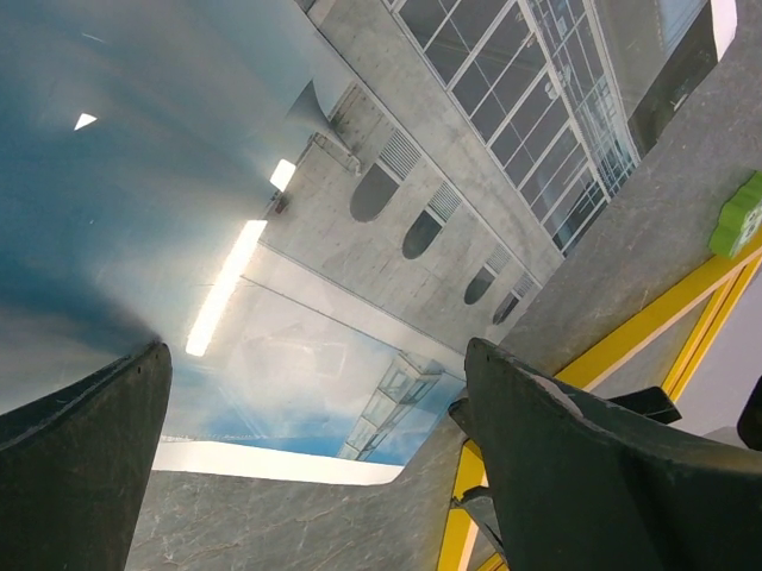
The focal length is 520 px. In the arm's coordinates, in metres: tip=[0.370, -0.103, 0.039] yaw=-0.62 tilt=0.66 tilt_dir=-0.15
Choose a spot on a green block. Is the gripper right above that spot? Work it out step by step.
Green block: at (745, 212)
Where the gripper would land: (268, 307)
Offset right in the image ~ 0.431 m
Offset up in the image ~ -0.083 m (measured parallel to the ground, though from here the point appears above the landing spot)
Image right, in the arm's axes = (cos(yaw), sin(yaw)) = (cos(-0.62), sin(-0.62)) = (0.814, -0.581)
Image up, in the arm's axes = (-sin(yaw), cos(yaw)) = (0.581, 0.814)
Move = offset right * image right + offset up * image up = 0.431 * (0.814, -0.581) + (-0.083) * (0.581, 0.814) = (0.303, -0.318) m
Goal = tip + move = (0.370, -0.103) + (0.303, -0.318) = (0.673, -0.421) m
Distance to move = sqrt(0.303**2 + (-0.318)**2) = 0.439 m
Lined up (within 0.02 m)? 0.439 >= 0.02, so no
